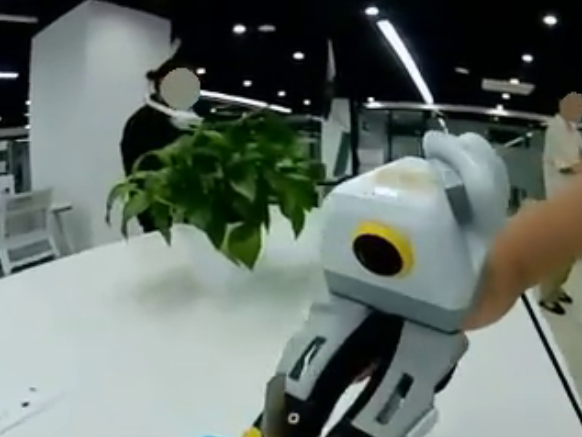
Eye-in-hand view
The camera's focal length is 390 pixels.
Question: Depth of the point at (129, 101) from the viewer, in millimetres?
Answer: 3148

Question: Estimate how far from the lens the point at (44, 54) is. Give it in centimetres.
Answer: 295.5

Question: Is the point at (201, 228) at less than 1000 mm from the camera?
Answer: yes

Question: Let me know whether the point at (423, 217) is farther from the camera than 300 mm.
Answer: no

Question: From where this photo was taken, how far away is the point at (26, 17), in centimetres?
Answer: 284.4

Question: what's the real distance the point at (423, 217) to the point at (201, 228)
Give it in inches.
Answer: 20.0

